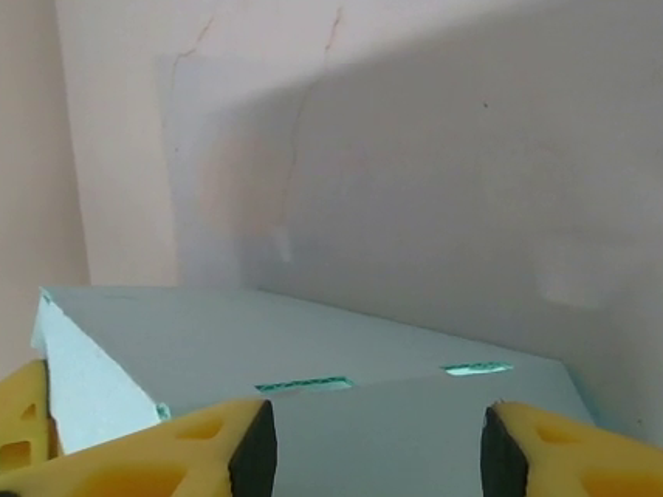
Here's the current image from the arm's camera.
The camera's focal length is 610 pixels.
**how far the surface at x=357, y=440 from the card panel seen at x=327, y=344
A. 0.034 m B. 0.054 m C. 0.138 m D. 0.086 m**
B. 0.054 m

**i need the depth for the surface at x=220, y=188
A. 0.341 m B. 0.718 m**
A. 0.341 m

**Which lies at the greater depth: the card panel seen at x=327, y=344 or the surface at x=24, y=13?
A. the card panel seen at x=327, y=344 B. the surface at x=24, y=13**
B. the surface at x=24, y=13

**Compute the depth of the surface at x=357, y=440 in camera coordinates.
A. 0.031 m B. 0.064 m C. 0.132 m D. 0.015 m**
C. 0.132 m

**Note to self: check how much farther the surface at x=93, y=250 is from the camera than the surface at x=662, y=158.
A. 0.589 m B. 0.329 m**
A. 0.589 m

**What distance is the surface at x=5, y=346 from the camera at?
A. 0.162 m B. 0.353 m C. 0.768 m**
C. 0.768 m

**How far from the surface at x=220, y=188 is the surface at x=93, y=250?
A. 0.730 m B. 0.247 m C. 0.144 m D. 0.425 m**
D. 0.425 m

**Would the surface at x=144, y=435 be more than 0.2 m from the camera in this shot?
A. No B. Yes**
A. No

